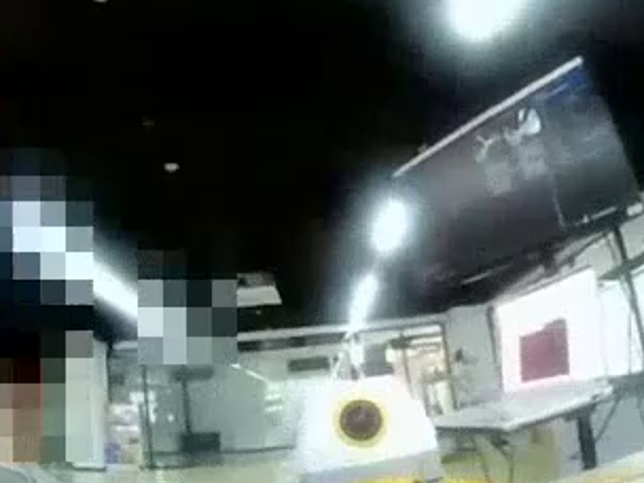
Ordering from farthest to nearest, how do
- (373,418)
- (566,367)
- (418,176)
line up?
(418,176)
(566,367)
(373,418)

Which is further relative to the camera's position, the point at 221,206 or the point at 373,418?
the point at 221,206

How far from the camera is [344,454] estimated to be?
0.224m

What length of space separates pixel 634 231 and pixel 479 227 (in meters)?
4.010

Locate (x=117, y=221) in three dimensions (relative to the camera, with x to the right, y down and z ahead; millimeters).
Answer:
(-1811, -198, 3589)

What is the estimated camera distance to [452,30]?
2157 mm

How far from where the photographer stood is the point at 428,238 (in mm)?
1078

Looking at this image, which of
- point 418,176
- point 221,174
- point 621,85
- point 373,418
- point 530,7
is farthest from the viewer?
point 221,174

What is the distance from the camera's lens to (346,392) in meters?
0.241

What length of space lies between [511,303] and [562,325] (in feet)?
0.616

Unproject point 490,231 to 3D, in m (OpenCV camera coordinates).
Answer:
(0.364, -0.023, 0.914)

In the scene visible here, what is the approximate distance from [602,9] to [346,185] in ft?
7.366

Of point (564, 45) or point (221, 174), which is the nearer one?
point (564, 45)

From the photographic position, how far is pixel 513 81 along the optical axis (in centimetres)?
246.2

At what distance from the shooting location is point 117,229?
3699 mm

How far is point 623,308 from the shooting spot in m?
3.838

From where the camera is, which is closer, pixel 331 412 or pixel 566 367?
pixel 331 412

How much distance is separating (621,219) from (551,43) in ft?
6.759

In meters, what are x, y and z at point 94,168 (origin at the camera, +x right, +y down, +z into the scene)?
(-1.722, -0.551, 2.954)

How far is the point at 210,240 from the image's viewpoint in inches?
159.39

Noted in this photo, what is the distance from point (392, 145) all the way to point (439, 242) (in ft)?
6.941

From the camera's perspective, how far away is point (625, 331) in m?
3.781

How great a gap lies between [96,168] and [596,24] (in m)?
3.427
